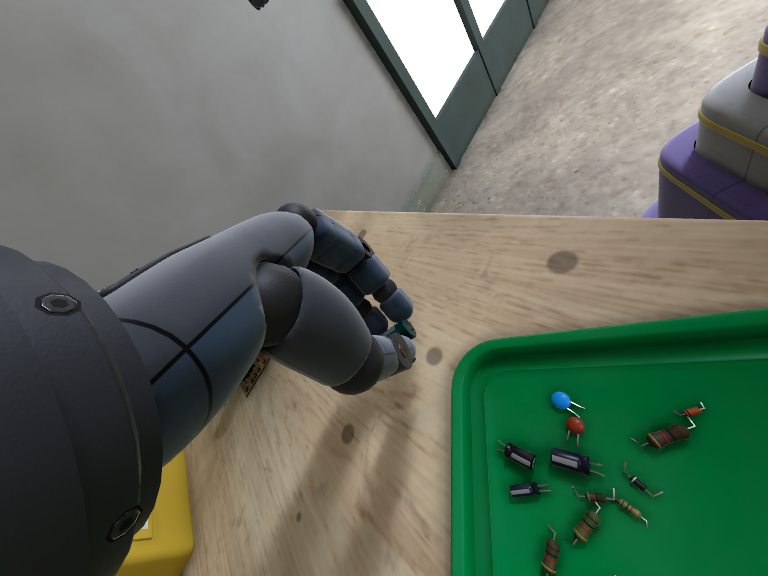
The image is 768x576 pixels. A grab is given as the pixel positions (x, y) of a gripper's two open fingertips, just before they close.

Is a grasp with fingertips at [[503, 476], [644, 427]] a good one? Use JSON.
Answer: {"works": false, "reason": "blocked"}

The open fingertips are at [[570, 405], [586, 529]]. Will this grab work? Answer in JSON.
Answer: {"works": true}

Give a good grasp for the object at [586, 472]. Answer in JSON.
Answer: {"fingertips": [[570, 420], [581, 508]]}

